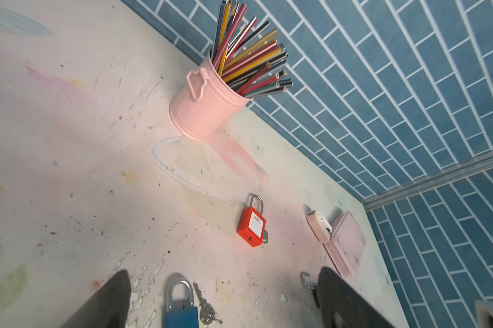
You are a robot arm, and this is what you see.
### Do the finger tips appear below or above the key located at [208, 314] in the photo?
above

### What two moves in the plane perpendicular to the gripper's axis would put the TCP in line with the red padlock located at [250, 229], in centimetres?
5 centimetres to the right, then 16 centimetres down

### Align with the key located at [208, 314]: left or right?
left

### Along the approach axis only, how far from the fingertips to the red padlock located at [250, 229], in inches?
7 inches

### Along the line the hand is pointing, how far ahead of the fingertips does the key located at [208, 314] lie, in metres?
0.09 metres

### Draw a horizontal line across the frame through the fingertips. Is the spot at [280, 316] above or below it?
below

